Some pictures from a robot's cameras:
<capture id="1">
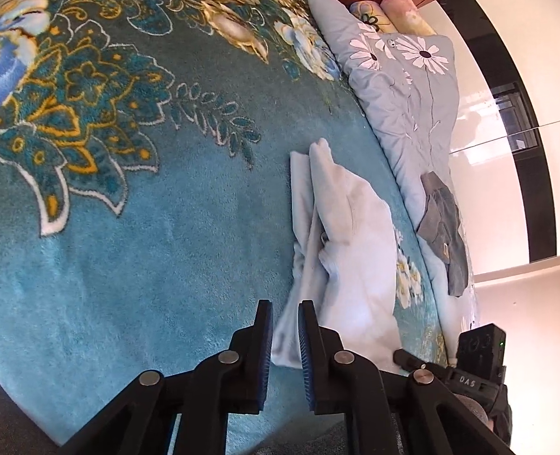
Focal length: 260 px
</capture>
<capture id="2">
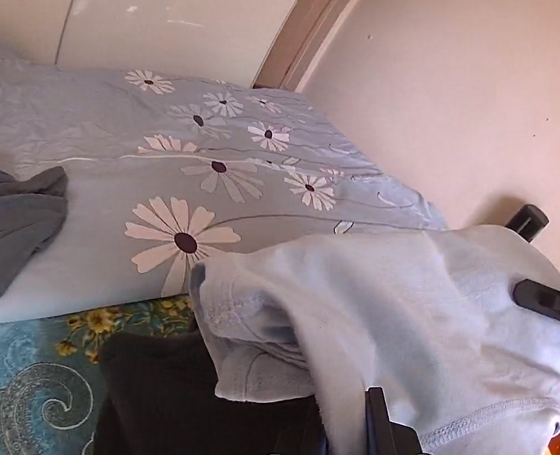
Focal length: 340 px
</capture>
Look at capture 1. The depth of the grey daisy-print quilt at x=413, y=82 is 27.8 inches.
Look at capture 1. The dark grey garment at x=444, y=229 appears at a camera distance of 22.7 inches.
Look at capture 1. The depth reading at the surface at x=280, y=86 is 11.9 inches.
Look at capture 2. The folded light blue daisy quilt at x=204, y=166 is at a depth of 29.0 inches.
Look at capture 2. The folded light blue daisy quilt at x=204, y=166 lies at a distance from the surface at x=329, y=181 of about 13.3 inches.
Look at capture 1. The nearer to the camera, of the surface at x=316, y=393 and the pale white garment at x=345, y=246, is the surface at x=316, y=393.
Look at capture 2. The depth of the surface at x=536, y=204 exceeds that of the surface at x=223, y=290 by 51.5 inches.
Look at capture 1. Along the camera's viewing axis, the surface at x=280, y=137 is 10.6 inches out.
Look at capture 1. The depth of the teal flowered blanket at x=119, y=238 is 5.1 inches.
